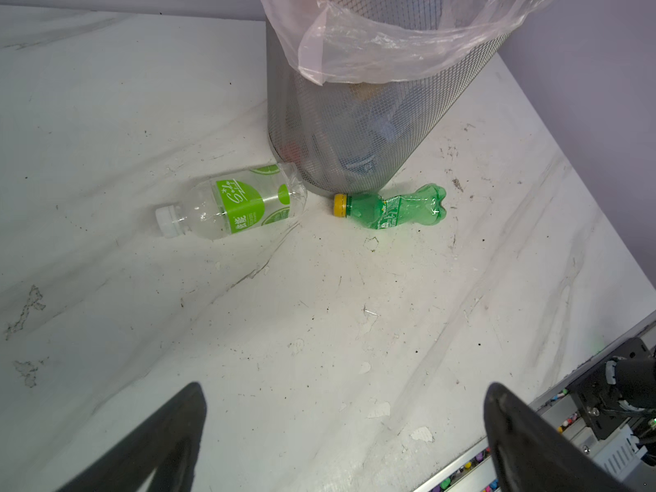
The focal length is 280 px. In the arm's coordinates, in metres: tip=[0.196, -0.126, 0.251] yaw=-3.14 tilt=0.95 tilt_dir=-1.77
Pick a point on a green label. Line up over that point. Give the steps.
Green label: pixel (241, 199)
Where the gripper would land: (284, 392)
Gap right in the picture ≈ -0.069 m
Gap up in the picture ≈ 0.179 m
Picture right, in the arm's axes = (cos(yaw), sin(yaw)) = (cos(-3.14), sin(-3.14)) = (-1.000, -0.002)
Picture up, in the arm's axes = (-sin(yaw), cos(yaw)) = (0.002, -1.000)
Move = gap right * picture right + gap up * picture up = -0.069 * (-1.000, -0.002) + 0.179 * (0.002, -1.000) = (0.069, -0.179) m
Goal = tip + move = (0.196, -0.126) + (0.069, -0.179) = (0.265, -0.305) m
Length of the move = sqrt(0.069^2 + (-0.179)^2) = 0.192 m
Already lined up (within 0.02 m)? 0.192 >= 0.02, so no
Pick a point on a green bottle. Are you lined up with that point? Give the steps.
Green bottle: pixel (377, 212)
Where the gripper would land: (284, 392)
Gap right in the picture ≈ 0.099 m
Gap up in the picture ≈ 0.200 m
Picture right, in the arm's axes = (cos(yaw), sin(yaw)) = (cos(-3.14), sin(-3.14)) = (-1.000, -0.002)
Picture up, in the arm's axes = (-sin(yaw), cos(yaw)) = (0.002, -1.000)
Move = gap right * picture right + gap up * picture up = 0.099 * (-1.000, -0.002) + 0.200 * (0.002, -1.000) = (-0.099, -0.200) m
Goal = tip + move = (0.196, -0.126) + (-0.099, -0.200) = (0.097, -0.326) m
Length of the move = sqrt((-0.099)^2 + (-0.200)^2) = 0.223 m
Lined up (within 0.02 m)? 0.223 >= 0.02, so no
